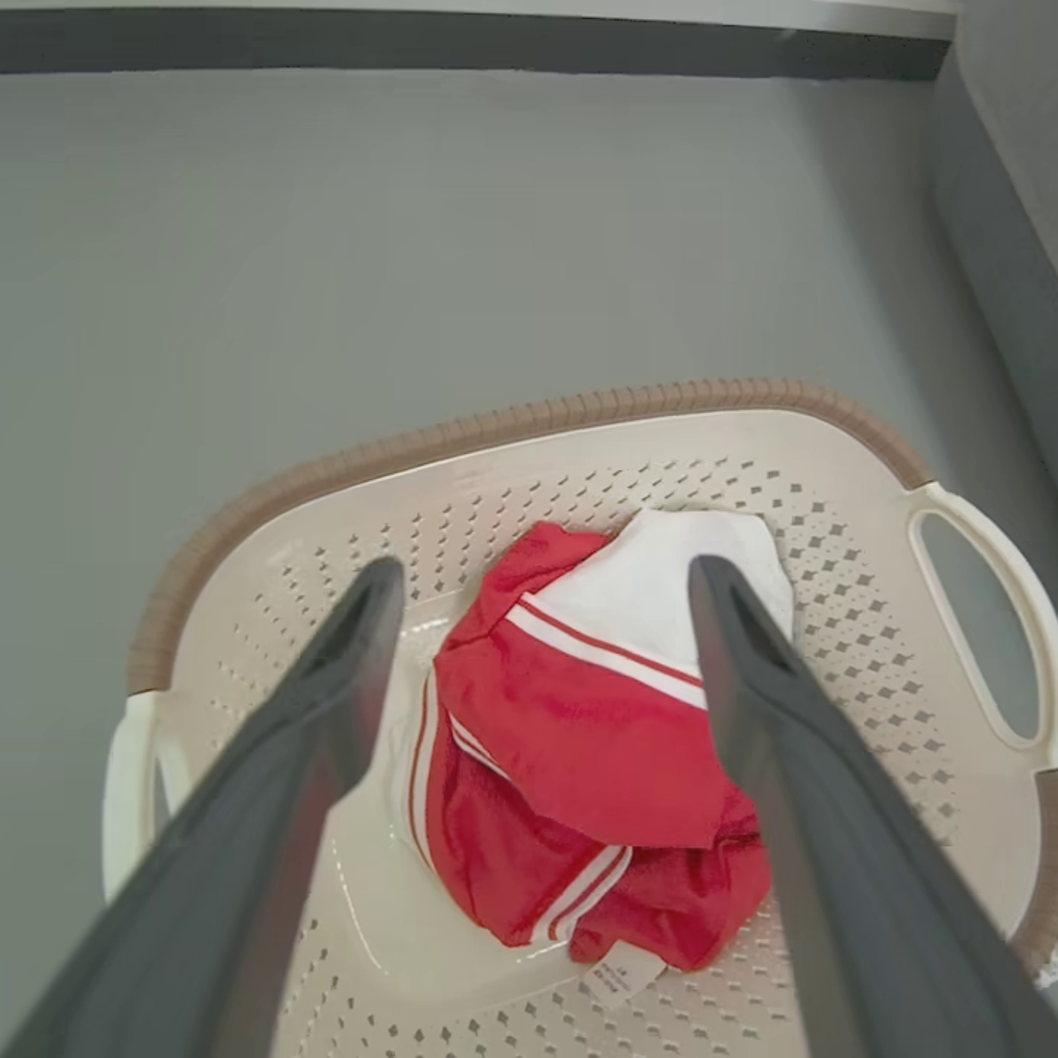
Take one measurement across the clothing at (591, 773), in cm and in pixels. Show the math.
Real size ~ 18.9 cm
Opposite edges: (576, 958), (611, 541)
Size in pixels = sqrt((611 - 576)**2 + (958 - 541)**2) = 418 px
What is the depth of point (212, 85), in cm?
42.3
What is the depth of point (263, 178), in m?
0.41
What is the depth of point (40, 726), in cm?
31.1
